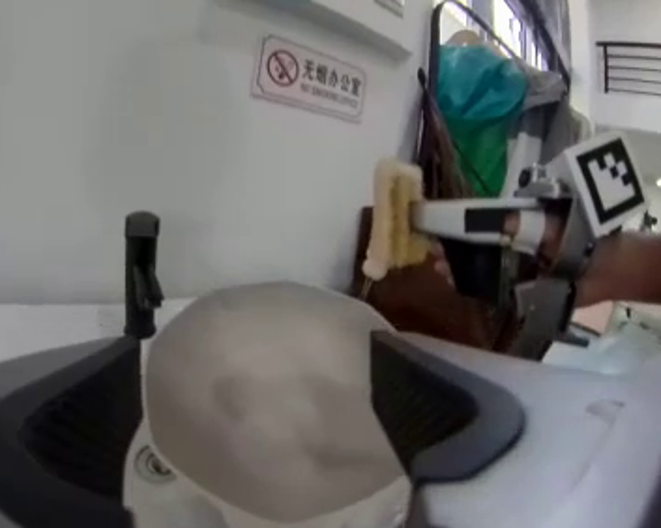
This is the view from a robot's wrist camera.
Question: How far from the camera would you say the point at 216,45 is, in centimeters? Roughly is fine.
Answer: around 32 centimeters

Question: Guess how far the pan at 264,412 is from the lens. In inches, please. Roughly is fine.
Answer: around 13 inches

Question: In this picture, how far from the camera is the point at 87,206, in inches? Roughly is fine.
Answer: around 12 inches

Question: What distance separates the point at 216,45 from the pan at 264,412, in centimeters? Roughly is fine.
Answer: around 53 centimeters

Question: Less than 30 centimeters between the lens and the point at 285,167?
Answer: nope

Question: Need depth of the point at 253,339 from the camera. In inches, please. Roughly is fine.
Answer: around 16 inches

